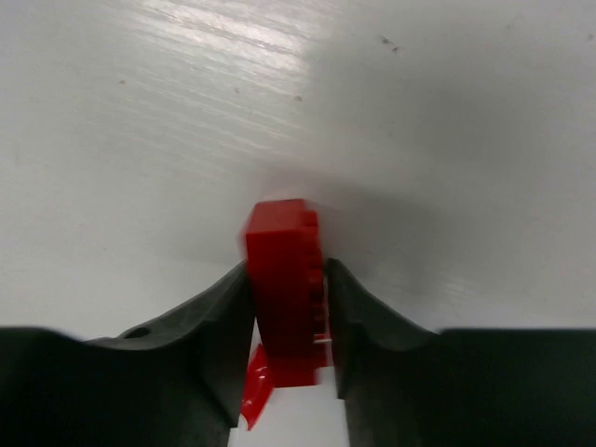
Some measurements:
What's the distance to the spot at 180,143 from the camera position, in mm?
137 millimetres

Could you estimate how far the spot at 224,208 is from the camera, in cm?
14.5 centimetres

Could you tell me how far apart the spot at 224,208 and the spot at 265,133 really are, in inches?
1.3 inches

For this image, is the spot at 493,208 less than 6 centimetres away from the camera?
nope

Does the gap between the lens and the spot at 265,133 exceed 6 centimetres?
yep

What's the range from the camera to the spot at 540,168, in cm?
12.9 centimetres

